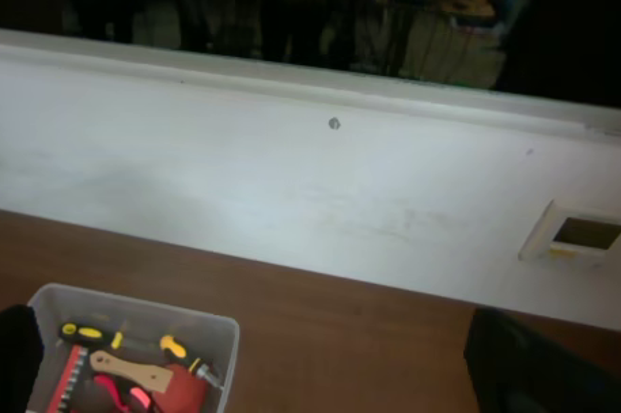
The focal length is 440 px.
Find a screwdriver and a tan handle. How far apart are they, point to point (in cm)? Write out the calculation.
Screwdriver: pixel (173, 347), depth ≈ 66.9 cm
Tan handle: pixel (150, 376), depth ≈ 65.2 cm
Gap in the image plane ≈ 5.0 cm
Depth gap = 66.9 - 65.2 = 1.7 cm
Distance = sqrt(gap in the image plane^2 + depth gap^2) = sqrt(5.0^2 + 1.7^2) = 5.3 cm
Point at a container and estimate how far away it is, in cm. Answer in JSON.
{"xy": [146, 319], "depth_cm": 66.8}
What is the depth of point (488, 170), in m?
0.657
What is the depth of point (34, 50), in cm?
70.4
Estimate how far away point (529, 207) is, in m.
0.680
